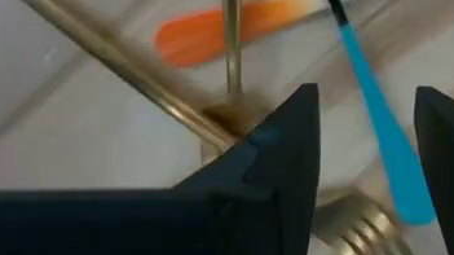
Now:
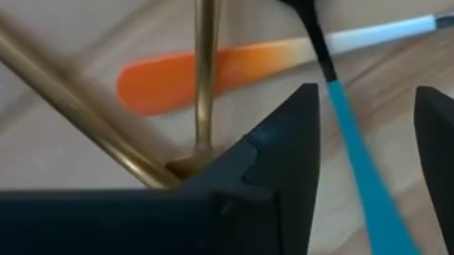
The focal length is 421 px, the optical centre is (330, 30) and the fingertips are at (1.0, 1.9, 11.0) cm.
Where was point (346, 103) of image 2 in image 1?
[357, 46]
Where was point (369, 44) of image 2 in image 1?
out of view
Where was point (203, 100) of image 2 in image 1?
[232, 51]
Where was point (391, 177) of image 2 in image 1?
[402, 111]
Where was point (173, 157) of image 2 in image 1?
[211, 104]
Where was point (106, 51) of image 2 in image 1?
[143, 10]
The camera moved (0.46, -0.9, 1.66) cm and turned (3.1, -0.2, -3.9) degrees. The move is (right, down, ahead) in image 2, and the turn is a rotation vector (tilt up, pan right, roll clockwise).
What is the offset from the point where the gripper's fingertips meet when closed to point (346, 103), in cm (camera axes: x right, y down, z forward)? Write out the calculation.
In image 1: (357, 46)
Lens distortion: small
Without the rotation = (357, 46) rotated by (-3.1, 0.2, 3.9) degrees = (357, 71)
Shift in y = 71 - 103 = -32 px
Pixels from centre = 71 - 30 = 41 px
Depth = (focal length * move down - pixels from centre * move ahead) / shift = (421 * (-0.9) - 41 * 1.66) / (-32) = (-378.9 - 68.06) / (-32) = -446.96 / (-32) = 14.0 cm
Right of the camera = (x - centre x) * depth / focal length = (346 - 330) * 14.0 / 421 = 0.5 cm
Down from the camera = (y - centre y) * depth / focal length = (103 - 30) * 14.0 / 421 = 2.4 cm
From the fingertips = (right, down, depth) - fingertips = (0.5, 2.4, 14.0) - (1.0, 1.9, 11.0) = (-0.5, 0.5, 3.0) cm
Between the fingers? no
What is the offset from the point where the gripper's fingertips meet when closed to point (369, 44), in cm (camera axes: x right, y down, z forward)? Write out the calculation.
In image 1: out of view, so can't triangulate
Depth ~ 12.7 cm
Right of the camera = (x - centre x) * depth / focal length = (369 - 330) * 12.7 / 421 = 1.2 cm
Down from the camera = (y - centre y) * depth / focal length = (44 - 30) * 12.7 / 421 = 0.4 cm
From the fingertips = (right, down, depth) - fingertips = (1.2, 0.4, 12.7) - (1.0, 1.9, 11.0) = (0.2, -1.5, 1.7) cm
Between the fingers? no
